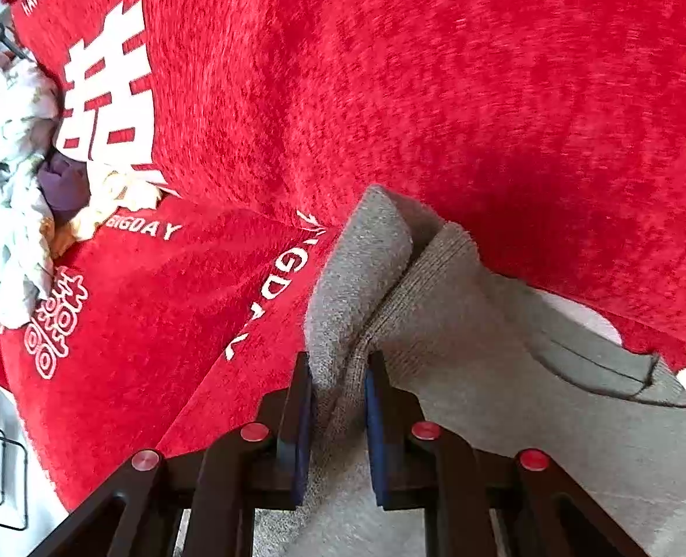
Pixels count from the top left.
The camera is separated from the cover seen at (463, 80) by 5.6 inches.
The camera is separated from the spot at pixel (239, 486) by 2.4 inches.
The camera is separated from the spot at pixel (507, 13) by 4.3 inches.
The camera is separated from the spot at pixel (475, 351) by 5.6 inches.
